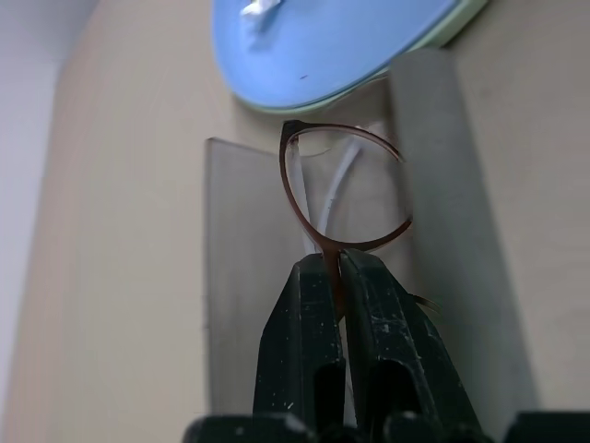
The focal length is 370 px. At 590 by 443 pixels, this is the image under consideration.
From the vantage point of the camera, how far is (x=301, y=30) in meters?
0.182

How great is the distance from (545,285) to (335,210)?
2.74 inches

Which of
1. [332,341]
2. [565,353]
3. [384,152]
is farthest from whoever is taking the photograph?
[384,152]

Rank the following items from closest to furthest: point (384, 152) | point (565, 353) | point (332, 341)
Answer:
1. point (332, 341)
2. point (565, 353)
3. point (384, 152)

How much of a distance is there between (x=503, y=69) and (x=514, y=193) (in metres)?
0.042

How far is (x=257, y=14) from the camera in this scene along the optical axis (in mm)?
206

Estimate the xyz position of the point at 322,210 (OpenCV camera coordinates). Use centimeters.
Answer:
(1.0, -0.5, 13.7)

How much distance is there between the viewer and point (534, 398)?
0.100 metres

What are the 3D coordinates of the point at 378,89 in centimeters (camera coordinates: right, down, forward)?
(3.4, -5.5, 14.9)

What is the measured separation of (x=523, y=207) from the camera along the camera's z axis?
0.110m

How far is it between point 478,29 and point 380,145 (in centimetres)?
5.2

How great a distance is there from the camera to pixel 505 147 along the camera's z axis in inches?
4.55

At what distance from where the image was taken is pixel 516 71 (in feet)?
0.383

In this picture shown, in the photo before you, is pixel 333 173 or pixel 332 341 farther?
pixel 333 173

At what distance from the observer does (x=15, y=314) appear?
533 millimetres

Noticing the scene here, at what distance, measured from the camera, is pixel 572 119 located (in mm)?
105

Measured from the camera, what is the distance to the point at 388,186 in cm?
13.6

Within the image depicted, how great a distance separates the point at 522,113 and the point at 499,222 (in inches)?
1.40

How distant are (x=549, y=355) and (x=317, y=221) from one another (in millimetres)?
81

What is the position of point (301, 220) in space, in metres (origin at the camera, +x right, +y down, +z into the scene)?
(0.002, -0.001, 0.126)

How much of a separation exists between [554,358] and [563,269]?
2.5 cm

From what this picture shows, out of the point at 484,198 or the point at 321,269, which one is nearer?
the point at 321,269

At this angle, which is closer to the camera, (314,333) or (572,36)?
(314,333)
